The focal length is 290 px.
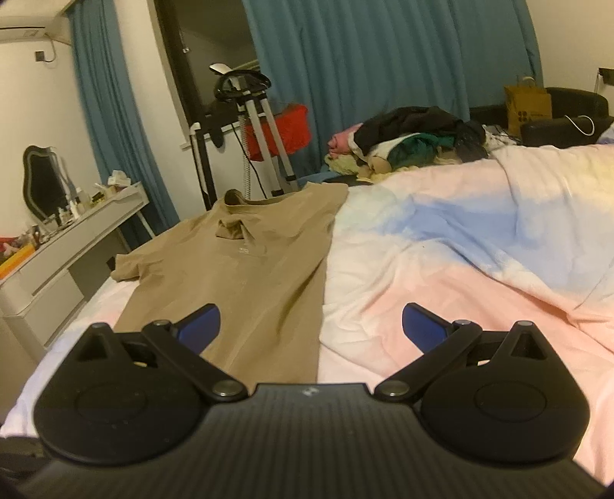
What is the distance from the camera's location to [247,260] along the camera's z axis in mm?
440

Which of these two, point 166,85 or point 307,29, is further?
point 166,85

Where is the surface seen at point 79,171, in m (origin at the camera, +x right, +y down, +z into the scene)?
(-1.586, -0.468, 1.419)

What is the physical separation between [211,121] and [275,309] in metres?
1.581

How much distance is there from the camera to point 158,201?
5.734 feet

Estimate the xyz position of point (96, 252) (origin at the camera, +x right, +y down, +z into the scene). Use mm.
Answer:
(-1467, 88, 1535)

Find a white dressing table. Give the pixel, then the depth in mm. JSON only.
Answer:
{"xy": [77, 234], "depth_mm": 1040}

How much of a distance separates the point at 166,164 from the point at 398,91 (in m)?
1.546

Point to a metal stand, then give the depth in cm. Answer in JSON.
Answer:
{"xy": [258, 131], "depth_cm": 102.2}

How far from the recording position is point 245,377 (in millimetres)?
243

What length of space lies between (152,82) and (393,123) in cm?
154.8

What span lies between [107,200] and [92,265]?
0.516 meters

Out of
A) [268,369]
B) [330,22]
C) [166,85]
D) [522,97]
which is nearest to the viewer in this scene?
[268,369]

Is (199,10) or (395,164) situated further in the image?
(199,10)

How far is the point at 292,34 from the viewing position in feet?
4.012

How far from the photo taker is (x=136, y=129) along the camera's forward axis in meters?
1.534

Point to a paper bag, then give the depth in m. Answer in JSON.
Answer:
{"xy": [528, 104], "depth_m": 1.019}

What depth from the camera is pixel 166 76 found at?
4.768 ft

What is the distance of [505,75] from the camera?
1.172 m

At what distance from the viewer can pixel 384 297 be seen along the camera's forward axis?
315 millimetres
